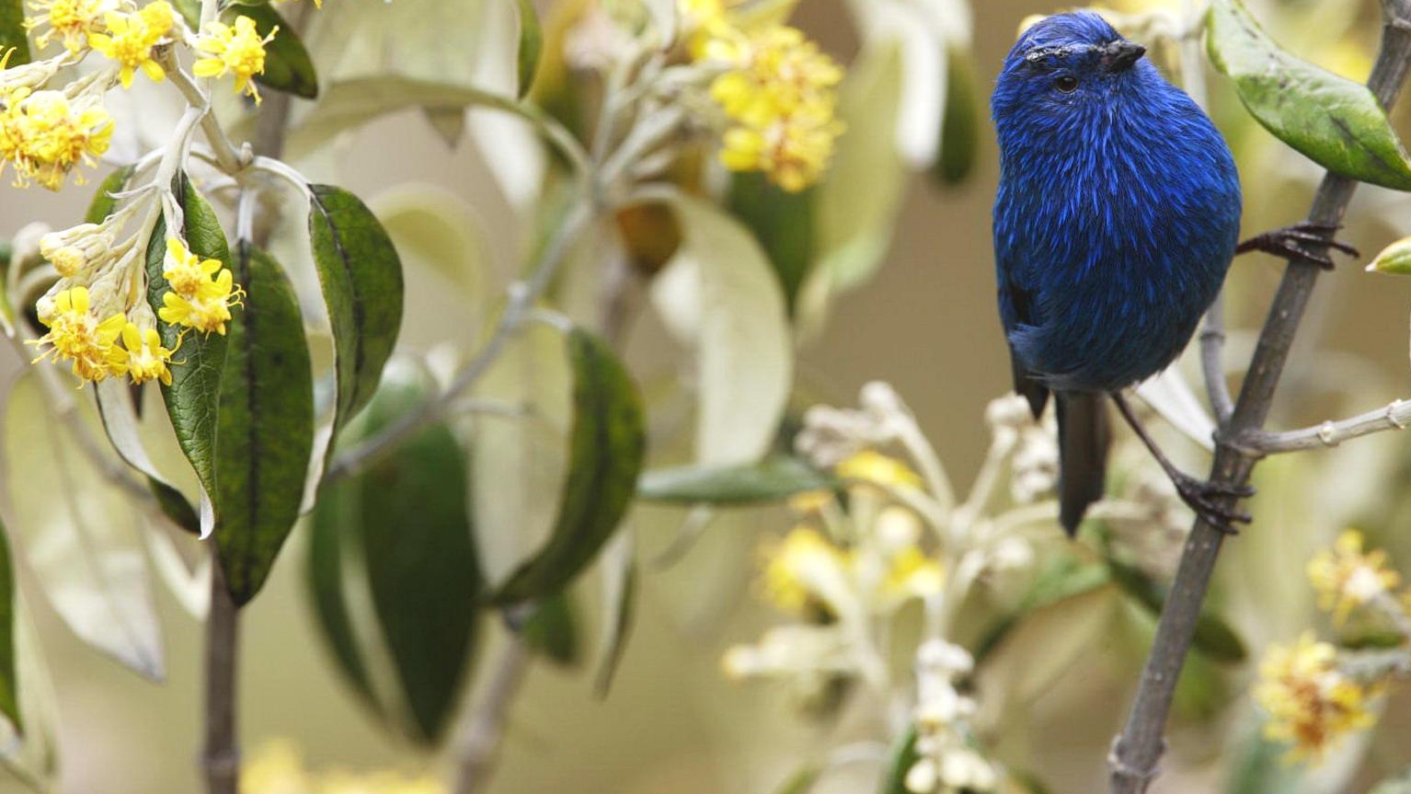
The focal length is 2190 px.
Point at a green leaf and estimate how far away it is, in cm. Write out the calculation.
Pixel: (420, 557)
Endpoints: (403, 366), (435, 741)
Size in pixels = sqrt((435 - 403)**2 + (741 - 366)**2) = 376 px
True size ~ 10.3 cm
Distance = focal length * true size / size in pixels = 2190 * 10.3 / 376 = 60.0 cm
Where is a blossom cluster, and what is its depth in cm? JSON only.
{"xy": [149, 46], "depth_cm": 41.6}
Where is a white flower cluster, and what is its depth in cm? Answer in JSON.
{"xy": [946, 730], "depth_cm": 52.0}
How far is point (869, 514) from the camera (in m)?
0.608
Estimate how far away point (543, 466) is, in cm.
60.0
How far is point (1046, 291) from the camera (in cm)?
53.1
